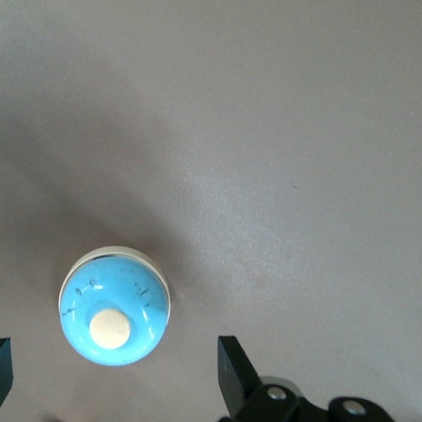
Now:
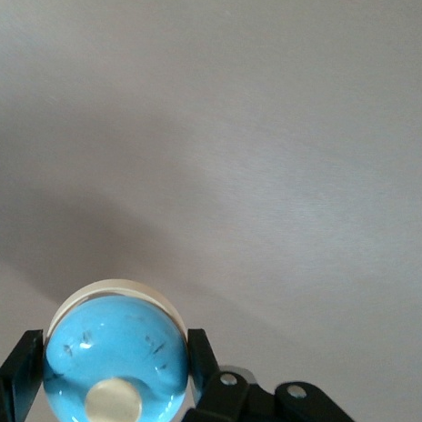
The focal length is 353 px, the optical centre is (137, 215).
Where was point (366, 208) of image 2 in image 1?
[280, 200]
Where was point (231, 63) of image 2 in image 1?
[169, 8]
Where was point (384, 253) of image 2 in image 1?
[290, 252]
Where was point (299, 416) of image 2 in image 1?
on the gripper
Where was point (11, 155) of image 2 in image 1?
out of view
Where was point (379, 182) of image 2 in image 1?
[298, 175]
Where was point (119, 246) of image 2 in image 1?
[6, 188]
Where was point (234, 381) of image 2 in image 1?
on the gripper
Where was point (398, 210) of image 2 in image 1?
[312, 209]
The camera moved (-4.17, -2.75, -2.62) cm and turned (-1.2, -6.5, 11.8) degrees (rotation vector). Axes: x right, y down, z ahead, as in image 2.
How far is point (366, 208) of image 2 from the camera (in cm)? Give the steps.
Match in image 1: (280, 200)
Lens distortion: small
Without the rotation = (280, 200) rotated by (1.2, 6.5, -11.8) degrees = (322, 157)
Parallax in y = 157 − 208 = -51 px
Pixels from centre = 157 − 215 = -58 px
Depth = (focal length × move down − pixels from centre × move ahead) ÷ parallax = (353 × (-2.75) − (-58) × (-2.62)) ÷ (-51) = (-970.75 − 151.96) ÷ (-51) = -1122.71 ÷ (-51) = 22.0 cm
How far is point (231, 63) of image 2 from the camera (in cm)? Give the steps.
Match in image 1: (169, 8)
Lens distortion: small
Without the rotation = (169, 8) rotated by (1.2, 6.5, -11.8) degrees = (165, -11)
Parallax in y = -11 − 63 = -74 px
Pixels from centre = -11 − 215 = -226 px
Depth = (focal length × move down − pixels from centre × move ahead) ÷ parallax = (353 × (-2.75) − (-226) × (-2.62)) ÷ (-74) = (-970.75 − 592.12) ÷ (-74) = -1562.87 ÷ (-74) = 21.1 cm
